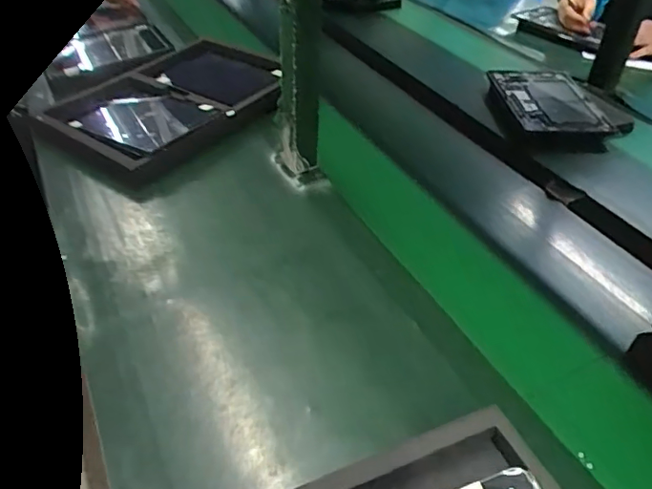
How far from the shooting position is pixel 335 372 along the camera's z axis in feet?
1.92

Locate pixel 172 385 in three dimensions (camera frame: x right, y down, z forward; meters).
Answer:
(-0.151, 0.138, 0.538)

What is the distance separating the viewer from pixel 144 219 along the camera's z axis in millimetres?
681

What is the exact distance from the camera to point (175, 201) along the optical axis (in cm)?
71.7

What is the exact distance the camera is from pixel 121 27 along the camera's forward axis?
0.94 meters

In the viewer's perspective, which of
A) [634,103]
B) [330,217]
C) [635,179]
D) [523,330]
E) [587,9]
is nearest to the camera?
[523,330]

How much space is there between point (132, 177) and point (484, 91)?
2.182 ft

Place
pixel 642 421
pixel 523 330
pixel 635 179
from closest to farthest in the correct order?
pixel 642 421 → pixel 523 330 → pixel 635 179

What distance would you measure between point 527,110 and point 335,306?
22.69 inches

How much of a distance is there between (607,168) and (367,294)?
513 mm

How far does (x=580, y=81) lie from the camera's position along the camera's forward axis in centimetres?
108.0

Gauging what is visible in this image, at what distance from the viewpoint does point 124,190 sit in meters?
0.72

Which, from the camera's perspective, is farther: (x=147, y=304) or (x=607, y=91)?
(x=607, y=91)

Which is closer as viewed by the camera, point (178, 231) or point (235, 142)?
point (178, 231)

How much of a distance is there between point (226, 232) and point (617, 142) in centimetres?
69.7

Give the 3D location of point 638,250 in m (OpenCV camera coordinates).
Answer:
(0.442, 0.009, 0.775)

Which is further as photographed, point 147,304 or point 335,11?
point 335,11

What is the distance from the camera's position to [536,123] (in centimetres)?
92.5

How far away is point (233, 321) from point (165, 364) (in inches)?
3.63

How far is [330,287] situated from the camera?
0.67 meters

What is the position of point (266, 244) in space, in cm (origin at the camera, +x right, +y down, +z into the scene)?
(-7.5, -0.1, 69.4)

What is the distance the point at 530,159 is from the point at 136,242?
59.3 centimetres

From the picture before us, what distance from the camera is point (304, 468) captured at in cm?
50.8
